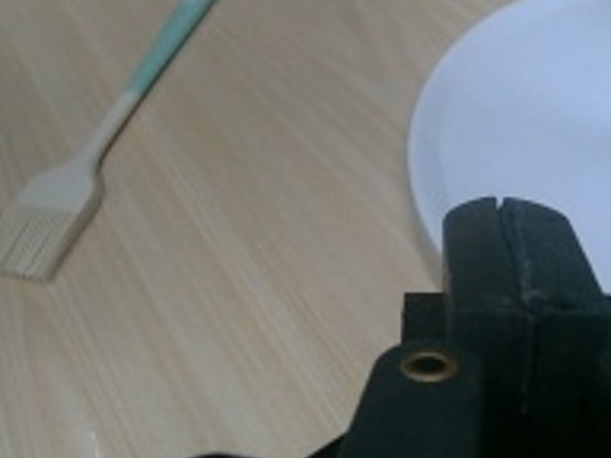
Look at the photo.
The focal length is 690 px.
Input: Compare the spot at pixel (17, 122) with the spot at pixel (494, 128): which one is closer to the camera?
1) the spot at pixel (494, 128) 2) the spot at pixel (17, 122)
Output: 1
Input: Compare the spot at pixel (243, 316) with the spot at pixel (77, 236): which one is closer to the camera?
1) the spot at pixel (243, 316) 2) the spot at pixel (77, 236)
Output: 1
Input: Kindly provide the distance between the spot at pixel (243, 316) and the spot at pixel (17, 122).
1) 16.0 cm 2) 23.2 cm 3) 33.5 cm 4) 48.5 cm
Output: 1
Input: Determine whether the spot at pixel (361, 291) is located at a distance greater than 40 cm from the camera.
1) No 2) Yes
Output: 1
Input: Give me the range from the camera to the spot at pixel (428, 265).
1) 44.0 cm 2) 14.4 cm 3) 76.9 cm 4) 25.2 cm
Output: 4
